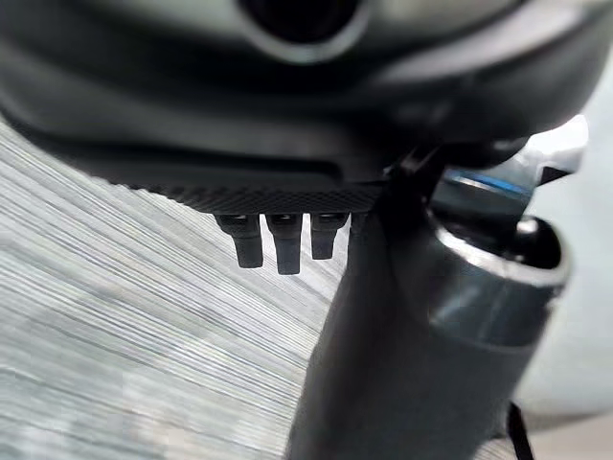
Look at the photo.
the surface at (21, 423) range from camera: 168 mm.
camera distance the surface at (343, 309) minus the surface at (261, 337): -240 mm.
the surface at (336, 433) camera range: 72 mm.
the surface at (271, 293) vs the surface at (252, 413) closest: The surface at (252, 413).
